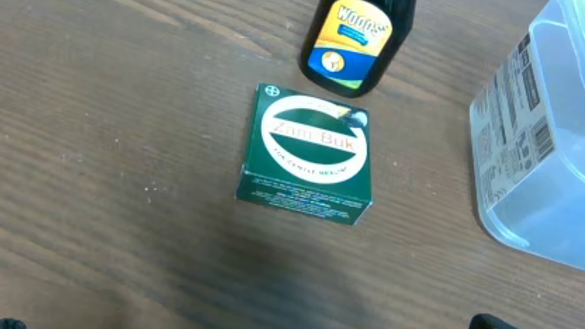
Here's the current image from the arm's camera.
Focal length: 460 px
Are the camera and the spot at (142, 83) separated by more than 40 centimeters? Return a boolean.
false
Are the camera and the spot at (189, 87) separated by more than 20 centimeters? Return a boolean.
true
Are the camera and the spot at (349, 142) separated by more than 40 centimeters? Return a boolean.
false
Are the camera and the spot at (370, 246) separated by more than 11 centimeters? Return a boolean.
true
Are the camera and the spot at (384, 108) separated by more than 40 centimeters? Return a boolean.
false
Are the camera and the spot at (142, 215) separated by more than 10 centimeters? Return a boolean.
true
